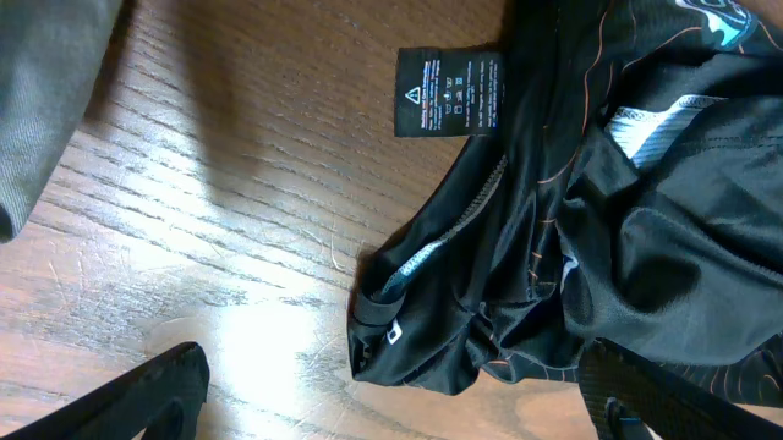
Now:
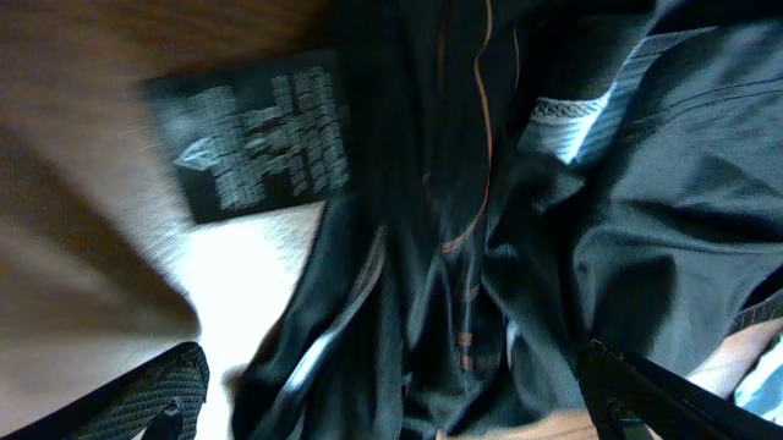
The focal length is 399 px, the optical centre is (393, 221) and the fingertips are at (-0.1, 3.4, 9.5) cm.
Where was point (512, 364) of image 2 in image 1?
[562, 292]
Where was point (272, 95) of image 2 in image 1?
[464, 71]
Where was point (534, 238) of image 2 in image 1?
[597, 203]
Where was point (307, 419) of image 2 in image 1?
[407, 299]
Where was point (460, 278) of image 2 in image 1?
[545, 209]
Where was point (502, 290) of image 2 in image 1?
[568, 232]
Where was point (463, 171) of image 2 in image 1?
[567, 130]
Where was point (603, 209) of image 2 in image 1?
[650, 197]
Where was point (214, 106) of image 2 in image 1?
[432, 70]
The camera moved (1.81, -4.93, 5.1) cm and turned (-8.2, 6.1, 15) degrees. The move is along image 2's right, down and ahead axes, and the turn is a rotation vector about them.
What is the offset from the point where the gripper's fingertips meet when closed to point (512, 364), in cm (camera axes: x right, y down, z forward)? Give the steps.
Match in image 1: (562, 292)
Lens distortion: small
Without the rotation = (562, 292) rotated by (8.2, -6.1, -15) degrees = (518, 195)
Shift in y = 195 − 364 = -169 px
Pixels from centre = 195 − 221 = -26 px
Depth = (focal length × move down − pixels from centre × move ahead) / shift = (399 × (-4.93) − (-26) × 5.1) / (-169) = (-1967.07 − (-132.6)) / (-169) = -1834.47 / (-169) = 10.9 cm
Right of the camera = (x − centre x) × depth / focal length = (512 − 393) × 10.9 / 399 = 3.3 cm
Down from the camera = (y − centre y) × depth / focal length = (364 − 221) × 10.9 / 399 = 3.9 cm
Offset = (right, down, depth) − fingertips = (3.3, 3.9, 10.9) − (-0.1, 3.4, 9.5) = (3.4, 0.5, 1.4) cm
Would closing now pinch that exact spot? maybe
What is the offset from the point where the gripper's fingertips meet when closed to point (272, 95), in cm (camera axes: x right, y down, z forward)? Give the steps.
Match in image 1: (464, 71)
Lens distortion: small
Without the rotation = (464, 71) rotated by (8.2, -6.1, -15) degrees = (373, -5)
Shift in x = 373 − 272 = 101 px
Pixels from centre = 373 − 393 = -20 px
Depth = (focal length × move right − pixels from centre × move ahead) / shift = (399 × 1.81 − (-20) × 5.1) / 101 = (722.19 − (-102)) / 101 = 824.19 / 101 = 8.2 cm
Right of the camera = (x − centre x) × depth / focal length = (272 − 393) × 8.2 / 399 = -2.5 cm
Down from the camera = (y − centre y) × depth / focal length = (95 − 221) × 8.2 / 399 = -2.6 cm
Offset = (right, down, depth) − fingertips = (-2.5, -2.6, 8.2) − (-0.1, 3.4, 9.5) = (-2.4, -6.0, -1.3) cm
Would closing now pinch that exact spot? no
